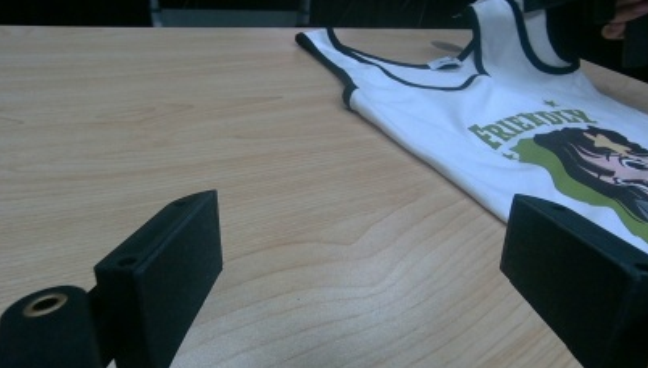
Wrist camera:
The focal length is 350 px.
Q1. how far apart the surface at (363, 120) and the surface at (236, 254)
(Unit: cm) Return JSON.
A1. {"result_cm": 16.4}

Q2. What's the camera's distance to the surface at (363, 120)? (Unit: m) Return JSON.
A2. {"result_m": 0.280}

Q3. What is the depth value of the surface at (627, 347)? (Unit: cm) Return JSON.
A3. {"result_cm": 6.2}

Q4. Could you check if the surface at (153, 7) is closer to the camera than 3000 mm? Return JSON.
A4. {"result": true}

